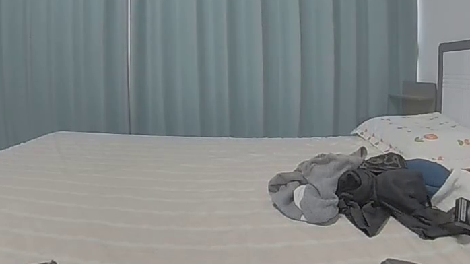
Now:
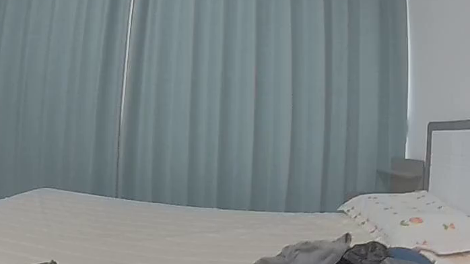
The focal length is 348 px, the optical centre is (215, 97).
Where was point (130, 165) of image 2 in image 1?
[141, 101]
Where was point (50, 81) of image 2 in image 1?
[55, 27]
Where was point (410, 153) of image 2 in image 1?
[421, 76]
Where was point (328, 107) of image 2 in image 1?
[336, 32]
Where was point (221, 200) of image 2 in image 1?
[234, 131]
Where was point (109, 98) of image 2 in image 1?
[115, 38]
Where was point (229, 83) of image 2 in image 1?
[235, 13]
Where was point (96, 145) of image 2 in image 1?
[106, 86]
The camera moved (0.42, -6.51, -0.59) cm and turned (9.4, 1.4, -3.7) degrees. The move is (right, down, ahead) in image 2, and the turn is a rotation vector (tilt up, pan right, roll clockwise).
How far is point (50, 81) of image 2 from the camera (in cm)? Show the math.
Same point in image 1: (55, 27)
Lens distortion: too large to triangulate
Depth ≈ 206.3 cm
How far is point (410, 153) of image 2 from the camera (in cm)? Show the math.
Same point in image 1: (421, 76)
Lens distortion: too large to triangulate
Depth ≈ 181.2 cm
